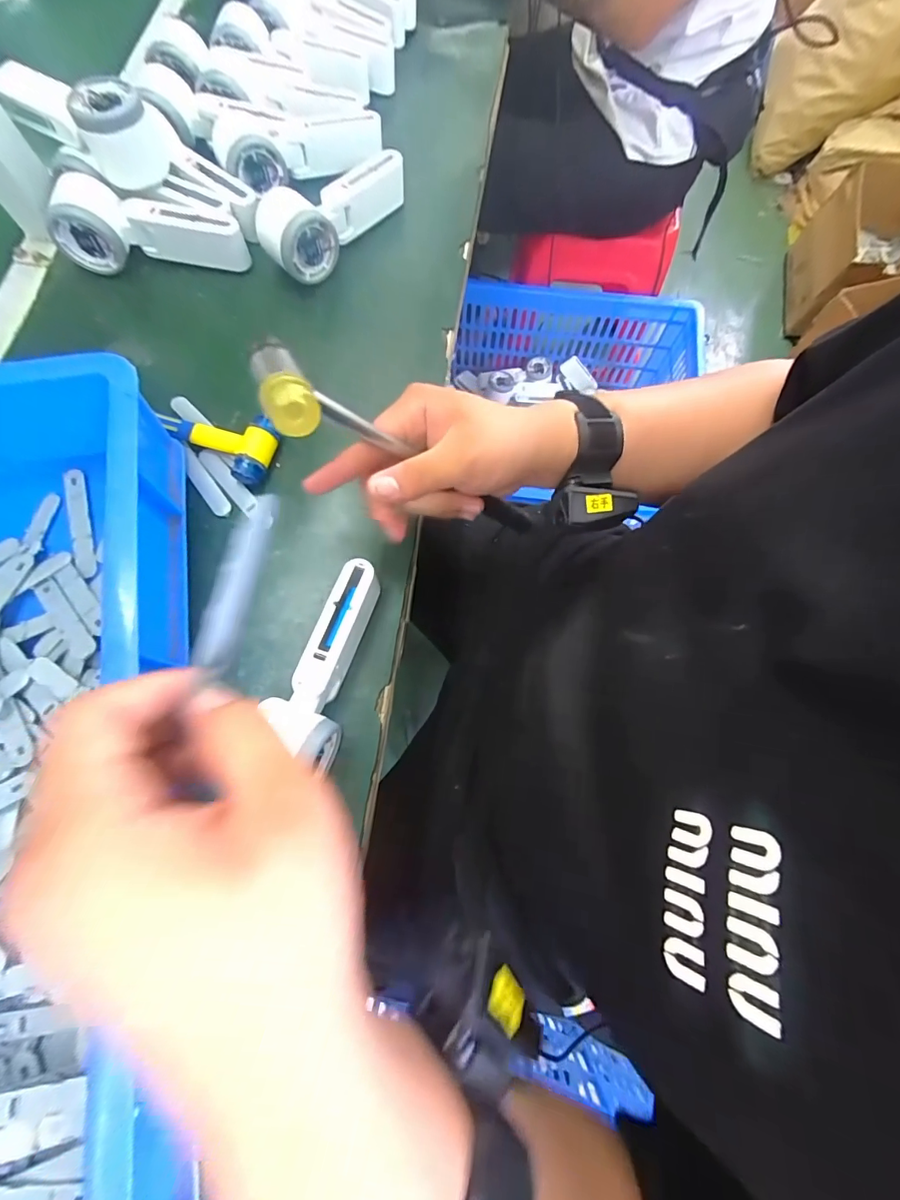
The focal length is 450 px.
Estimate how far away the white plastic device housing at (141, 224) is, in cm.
42.5
